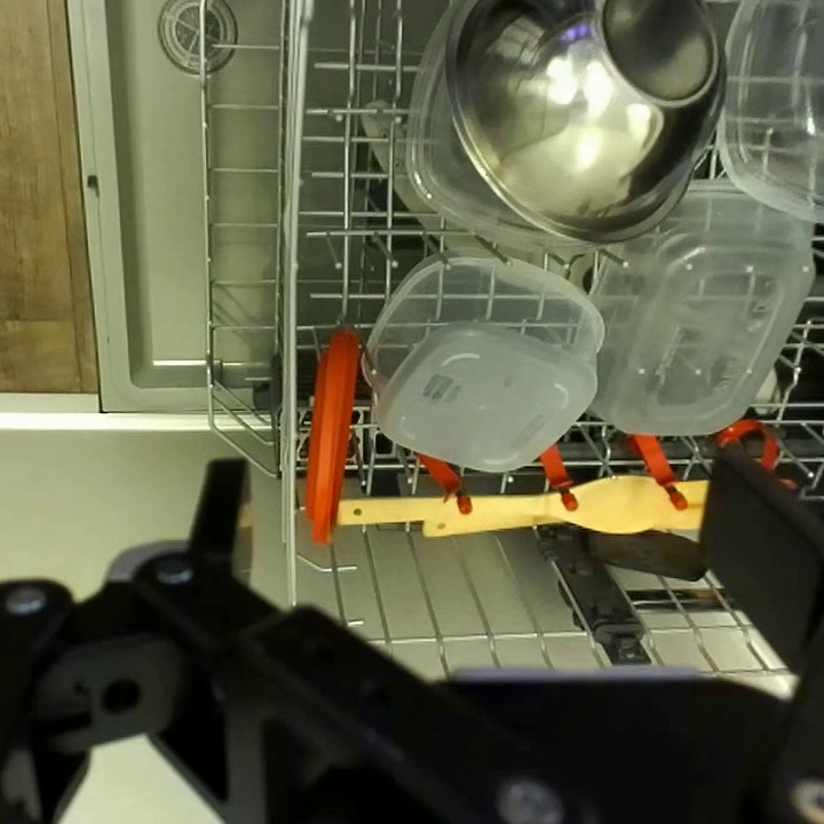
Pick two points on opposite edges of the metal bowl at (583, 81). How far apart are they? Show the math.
Real span ≈ 15.6 cm
Edge pixels: (456, 121), (714, 121)
Apparent span = 714 - 456 = 258 px
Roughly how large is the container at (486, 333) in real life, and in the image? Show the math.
Real span ≈ 16.4 cm
Edge pixels: (376, 325), (592, 397)
Apparent span = √((592 - 376)² + (397 - 325)²) = 228 px
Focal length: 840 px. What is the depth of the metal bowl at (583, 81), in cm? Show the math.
Distance = focal length · real span / apparent span = 840 · 15.6 / 258 = 50.8 cm
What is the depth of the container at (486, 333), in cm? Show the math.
Distance = focal length · real span / apparent span = 840 · 16.4 / 228 = 60.4 cm
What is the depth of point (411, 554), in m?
0.77
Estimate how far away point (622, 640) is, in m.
0.67
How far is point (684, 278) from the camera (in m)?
0.58
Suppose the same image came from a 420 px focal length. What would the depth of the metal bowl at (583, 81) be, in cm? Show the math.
Distance = focal length · real span / apparent span = 420 · 15.6 / 258 = 25.4 cm
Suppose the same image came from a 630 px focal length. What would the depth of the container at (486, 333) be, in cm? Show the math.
Distance = focal length · real span / apparent span = 630 · 16.4 / 228 = 45.3 cm
